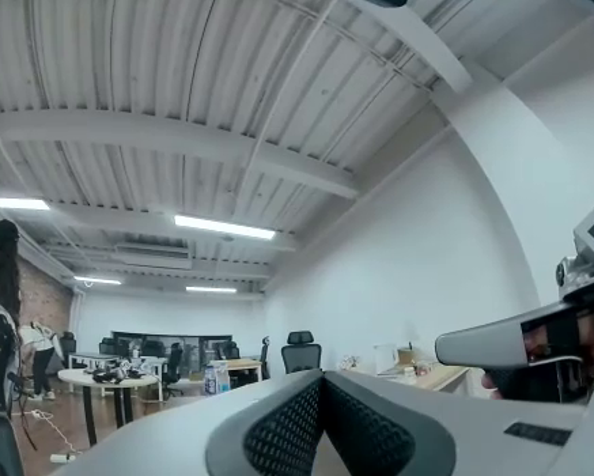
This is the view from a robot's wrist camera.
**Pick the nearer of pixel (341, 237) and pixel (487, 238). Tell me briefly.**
The closer one is pixel (487, 238).

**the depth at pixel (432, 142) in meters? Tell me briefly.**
It's about 1.69 metres away.

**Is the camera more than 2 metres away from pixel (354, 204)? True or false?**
True

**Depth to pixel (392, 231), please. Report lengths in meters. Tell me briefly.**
2.07 metres, roughly.

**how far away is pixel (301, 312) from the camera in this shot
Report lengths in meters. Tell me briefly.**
3.51 metres, roughly.

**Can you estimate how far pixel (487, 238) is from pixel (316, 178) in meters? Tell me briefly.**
Roughly 1.75 metres in a straight line.

